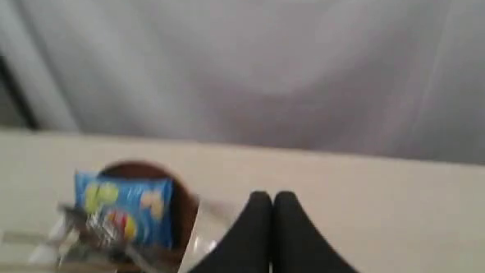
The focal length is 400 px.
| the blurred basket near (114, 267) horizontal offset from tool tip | 16.7 cm left. |
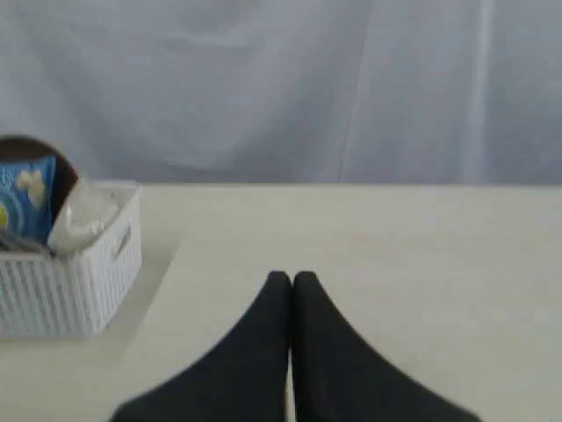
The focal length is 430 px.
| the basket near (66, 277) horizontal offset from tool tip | 17.9 cm left. |
